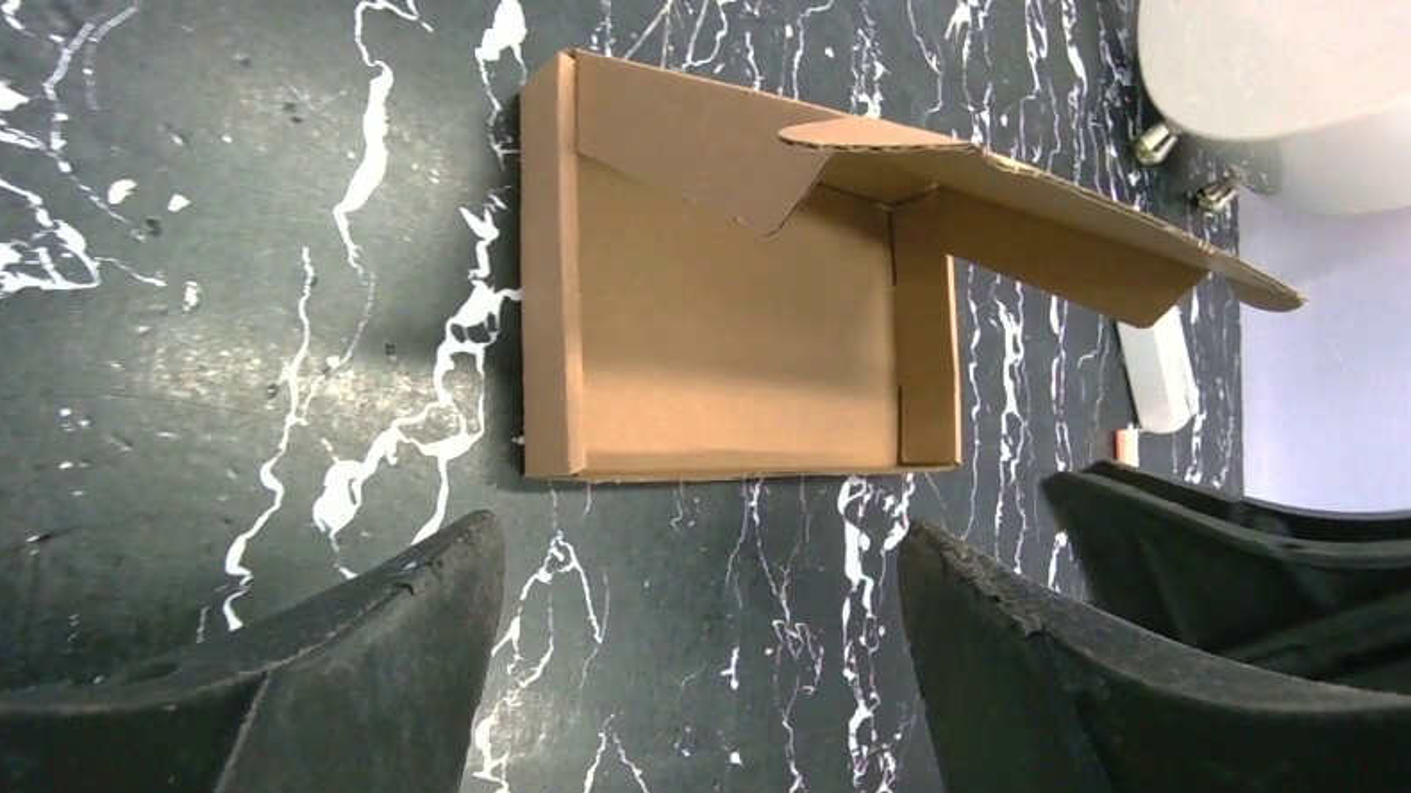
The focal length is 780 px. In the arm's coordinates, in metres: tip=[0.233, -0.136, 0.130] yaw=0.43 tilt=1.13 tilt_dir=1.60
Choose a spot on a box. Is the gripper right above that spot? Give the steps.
Box: at (736, 342)
Spot straight below the gripper: (461, 524)
Offset right in the picture: about 0.108 m
Offset up in the picture: about 0.073 m
Picture right, in the arm's axes = (cos(yaw), sin(yaw)) = (cos(0.43), sin(0.43)) = (0.909, 0.417)
Picture up, in the arm's axes = (-sin(yaw), cos(yaw)) = (-0.417, 0.909)
Move = offset right * picture right + offset up * picture up = 0.108 * (0.909, 0.417) + 0.073 * (-0.417, 0.909) = (0.068, 0.111) m
New position = tip + move = (0.233, -0.136) + (0.068, 0.111) = (0.301, -0.025) m
Distance to move = sqrt(0.068^2 + 0.111^2) = 0.130 m
Lined up (within 0.02 m)? 0.130 >= 0.02, so no
